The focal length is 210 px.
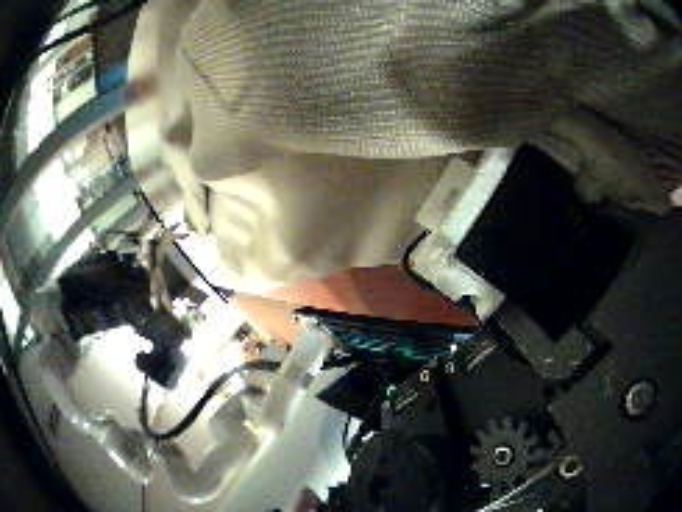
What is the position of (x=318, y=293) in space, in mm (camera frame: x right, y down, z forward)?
(-33, 55, 307)

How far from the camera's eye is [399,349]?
0.437 meters

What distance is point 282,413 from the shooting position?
0.442 metres

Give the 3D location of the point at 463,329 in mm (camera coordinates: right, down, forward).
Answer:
(190, 120, 289)

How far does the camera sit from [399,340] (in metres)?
0.408

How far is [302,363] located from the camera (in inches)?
20.48

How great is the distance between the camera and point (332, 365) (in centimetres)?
61.2

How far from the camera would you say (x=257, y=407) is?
18.25 inches

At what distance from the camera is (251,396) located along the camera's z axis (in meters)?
0.489

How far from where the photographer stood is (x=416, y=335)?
0.361 meters

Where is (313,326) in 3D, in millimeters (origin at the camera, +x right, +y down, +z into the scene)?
(-80, 199, 579)

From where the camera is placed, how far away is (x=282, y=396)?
1.531ft
